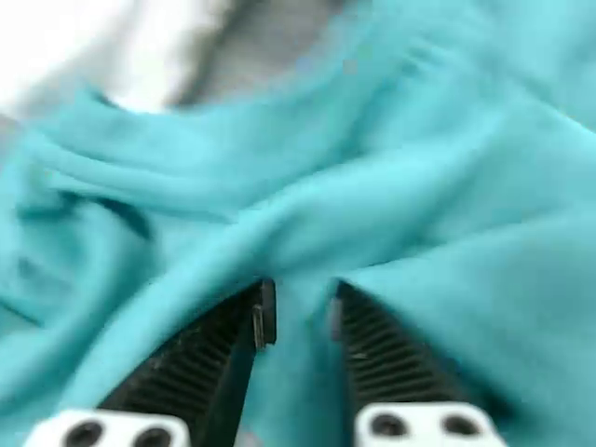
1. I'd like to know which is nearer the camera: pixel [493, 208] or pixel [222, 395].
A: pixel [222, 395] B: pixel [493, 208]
A: pixel [222, 395]
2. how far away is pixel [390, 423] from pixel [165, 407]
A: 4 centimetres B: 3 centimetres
A: 4 centimetres
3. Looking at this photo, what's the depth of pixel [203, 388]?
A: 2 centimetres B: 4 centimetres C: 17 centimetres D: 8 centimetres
D: 8 centimetres
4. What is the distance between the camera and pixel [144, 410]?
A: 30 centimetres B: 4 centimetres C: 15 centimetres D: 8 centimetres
D: 8 centimetres
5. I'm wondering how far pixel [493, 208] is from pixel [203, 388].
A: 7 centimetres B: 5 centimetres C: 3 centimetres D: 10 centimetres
D: 10 centimetres
